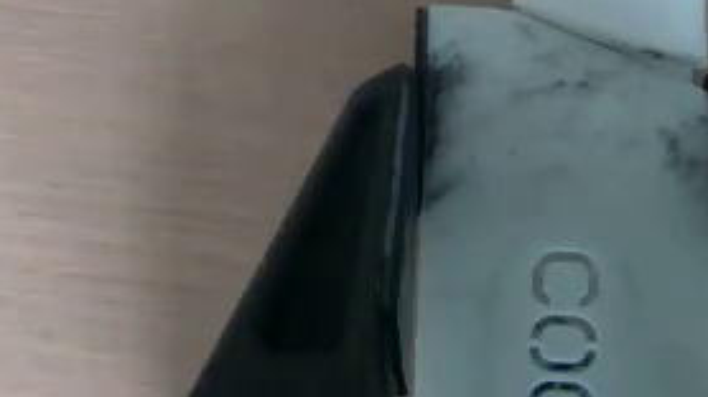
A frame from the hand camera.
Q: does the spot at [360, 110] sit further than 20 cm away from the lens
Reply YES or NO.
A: NO
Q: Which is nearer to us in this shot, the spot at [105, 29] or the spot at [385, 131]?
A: The spot at [385, 131]
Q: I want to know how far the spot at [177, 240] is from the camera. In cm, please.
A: Around 12.7 cm
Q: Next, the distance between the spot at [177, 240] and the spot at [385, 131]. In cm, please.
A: Around 3.7 cm
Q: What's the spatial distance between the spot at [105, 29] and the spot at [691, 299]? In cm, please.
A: Around 9.5 cm
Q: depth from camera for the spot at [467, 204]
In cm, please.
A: Around 11.9 cm
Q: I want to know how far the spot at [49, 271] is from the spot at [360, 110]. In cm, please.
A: Around 5.2 cm
